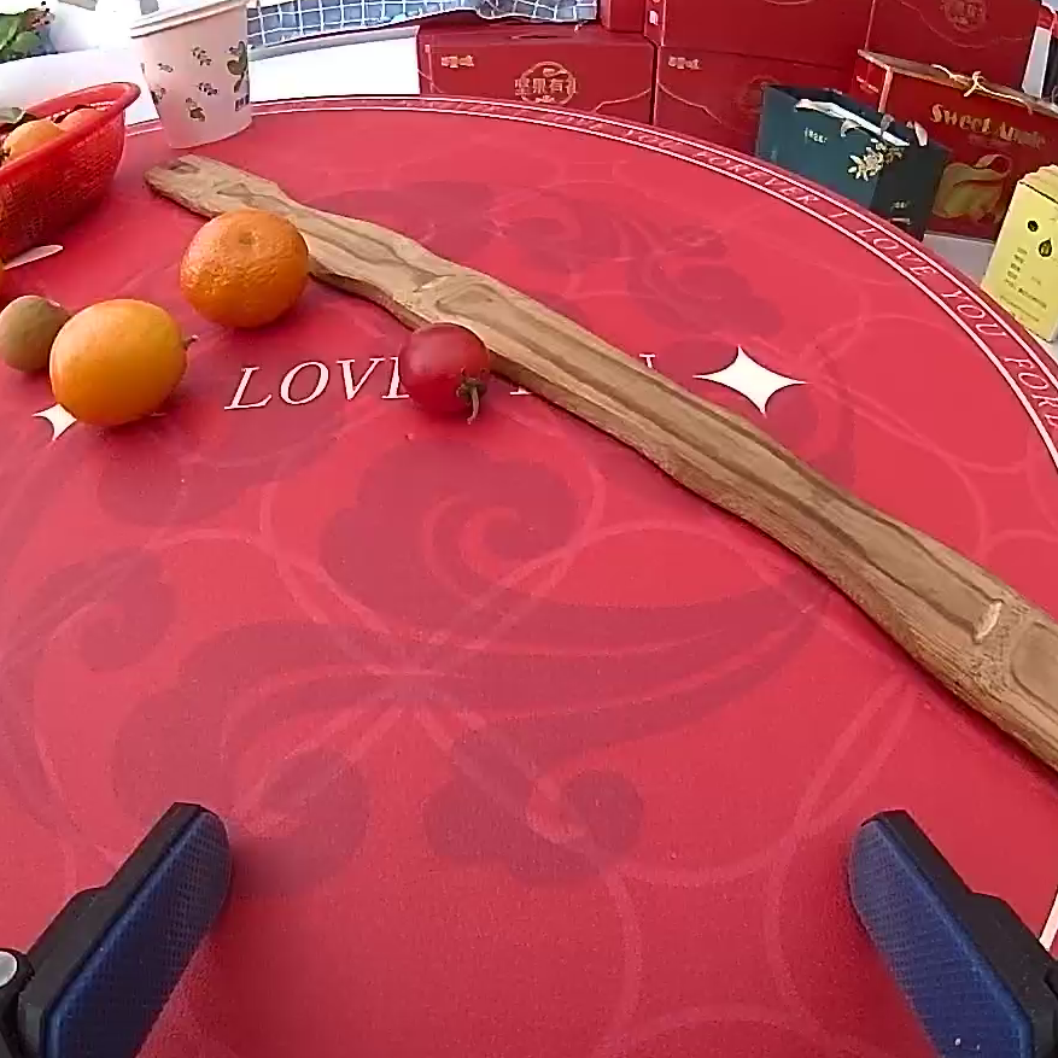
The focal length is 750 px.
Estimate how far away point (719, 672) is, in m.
0.13
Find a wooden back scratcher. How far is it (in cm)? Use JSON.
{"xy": [709, 450], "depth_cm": 15.3}
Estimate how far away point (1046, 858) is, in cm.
10.6
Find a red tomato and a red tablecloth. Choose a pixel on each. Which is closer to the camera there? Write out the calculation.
Red tomato: at (446, 368), depth ≈ 15.9 cm
Red tablecloth: at (408, 740), depth ≈ 12.3 cm
Depths: 12.3 < 15.9
Closer: red tablecloth
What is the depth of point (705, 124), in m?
1.12
